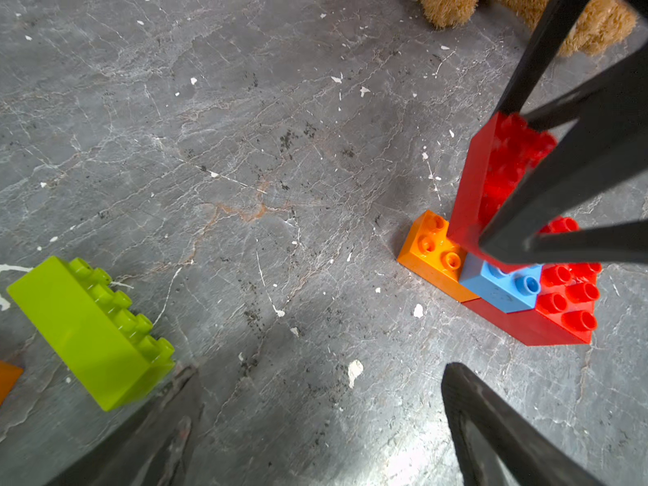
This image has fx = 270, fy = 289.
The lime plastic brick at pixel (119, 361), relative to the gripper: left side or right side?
That's left.
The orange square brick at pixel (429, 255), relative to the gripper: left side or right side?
That's right.
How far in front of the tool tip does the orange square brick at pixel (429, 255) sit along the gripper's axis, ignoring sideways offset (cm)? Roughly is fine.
About 8cm.
